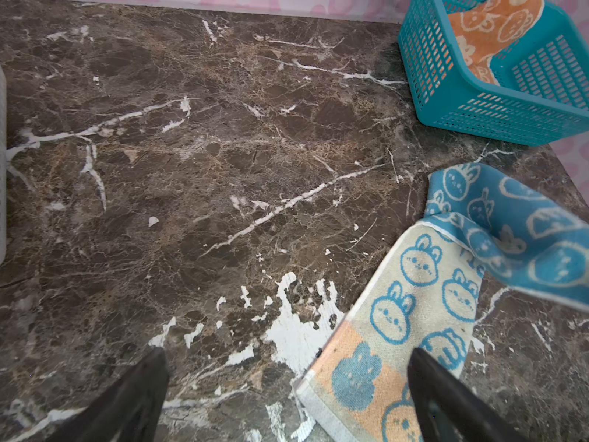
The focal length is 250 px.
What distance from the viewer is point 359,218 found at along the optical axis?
0.321 m

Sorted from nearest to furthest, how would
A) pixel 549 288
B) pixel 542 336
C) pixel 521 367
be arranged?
pixel 549 288, pixel 521 367, pixel 542 336

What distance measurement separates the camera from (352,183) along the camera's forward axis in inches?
13.18

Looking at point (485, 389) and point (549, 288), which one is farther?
point (485, 389)

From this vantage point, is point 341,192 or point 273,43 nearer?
point 341,192

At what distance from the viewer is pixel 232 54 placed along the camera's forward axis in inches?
13.46

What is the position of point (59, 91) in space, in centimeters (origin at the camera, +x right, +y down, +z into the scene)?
(-25.1, -12.9, 25.3)

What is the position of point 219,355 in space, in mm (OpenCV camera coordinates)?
(-69, 115, 224)

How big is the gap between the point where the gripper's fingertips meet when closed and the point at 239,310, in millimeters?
159

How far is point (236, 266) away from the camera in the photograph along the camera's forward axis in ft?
0.832

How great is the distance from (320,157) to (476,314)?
0.280 metres

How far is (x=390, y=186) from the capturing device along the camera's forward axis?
0.354m

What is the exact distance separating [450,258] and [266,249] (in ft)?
0.796

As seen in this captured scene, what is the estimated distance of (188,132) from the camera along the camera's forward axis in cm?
28.5

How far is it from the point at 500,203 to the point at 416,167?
11.1 cm

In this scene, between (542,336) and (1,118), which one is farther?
(542,336)

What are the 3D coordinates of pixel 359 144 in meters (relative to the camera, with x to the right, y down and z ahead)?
(0.092, -0.104, 0.362)

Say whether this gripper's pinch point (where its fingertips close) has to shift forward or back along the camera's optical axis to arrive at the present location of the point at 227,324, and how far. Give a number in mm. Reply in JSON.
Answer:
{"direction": "forward", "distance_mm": 140}

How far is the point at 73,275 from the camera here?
0.208m

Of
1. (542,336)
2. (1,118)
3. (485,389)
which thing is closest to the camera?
(1,118)

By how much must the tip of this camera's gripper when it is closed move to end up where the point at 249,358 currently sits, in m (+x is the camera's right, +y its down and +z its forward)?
(-0.038, 0.070, 0.137)

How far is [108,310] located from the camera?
208mm

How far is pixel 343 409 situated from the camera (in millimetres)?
238

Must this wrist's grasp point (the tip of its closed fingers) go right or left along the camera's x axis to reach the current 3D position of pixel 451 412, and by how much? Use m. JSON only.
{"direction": "right", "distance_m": 0.049}

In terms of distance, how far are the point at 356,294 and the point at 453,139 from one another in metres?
0.324

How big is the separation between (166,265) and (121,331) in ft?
0.201

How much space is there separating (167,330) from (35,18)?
0.363 metres
